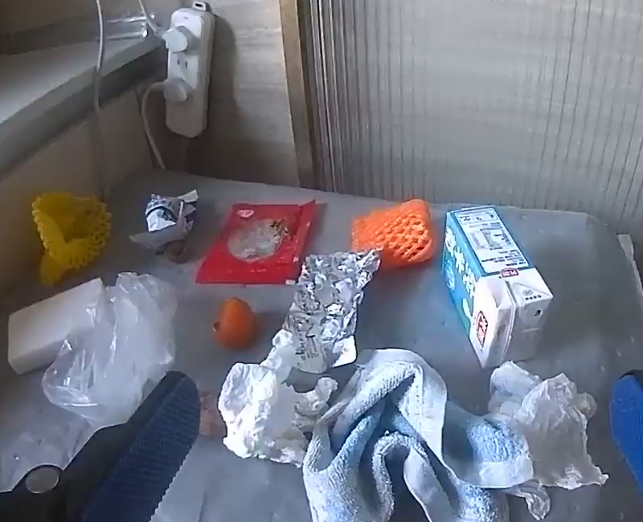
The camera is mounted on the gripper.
If I'm looking through this camera, how far away is the spot at (187, 120) in centimeters? Tell me briefly.
Answer:
59.8cm or so.
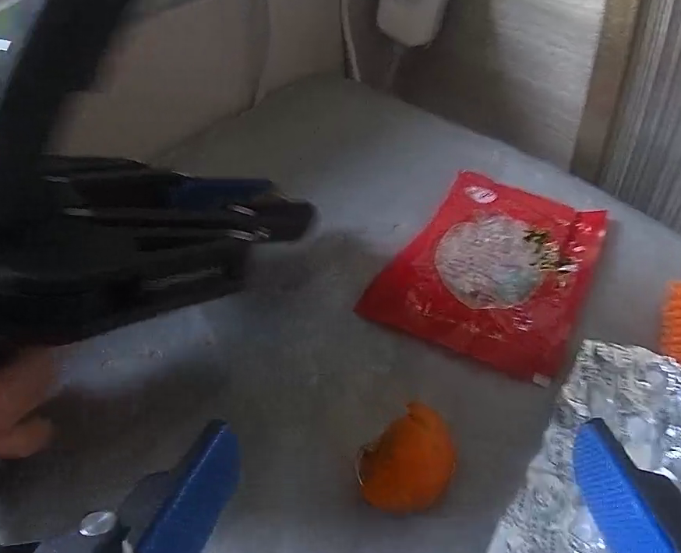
If I'm looking through this camera, how far away is the spot at (482, 396) in centimeters? Tell me briefly.
Answer:
17.9cm or so.
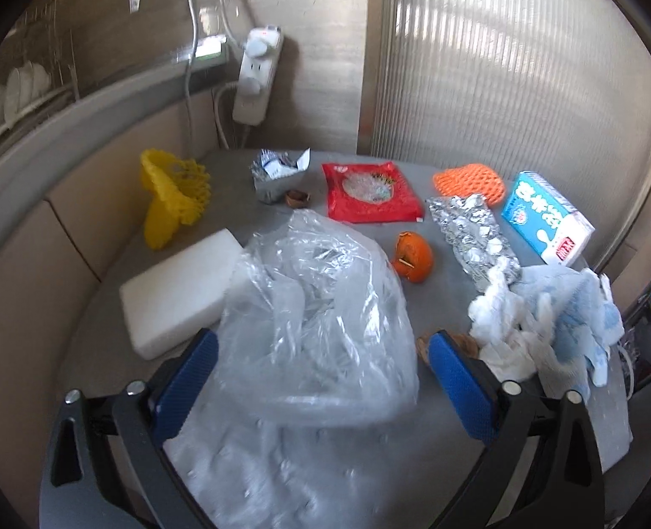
If I'm looking through this camera, how far away is the spot at (343, 311) in centimeters? Tell me briefly.
Answer:
10.6cm or so.
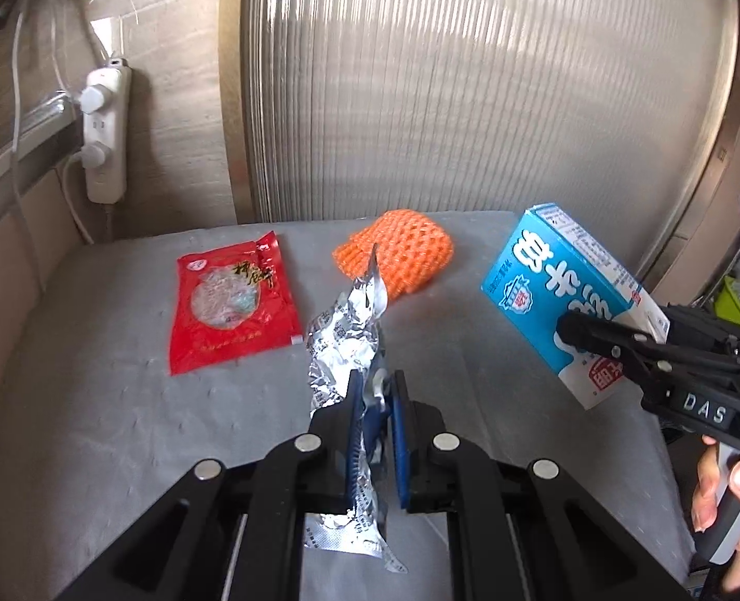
If I'm looking through this camera, how far away is the spot at (572, 241) in centimeters? Tell me briefly.
Answer:
13.9cm or so.
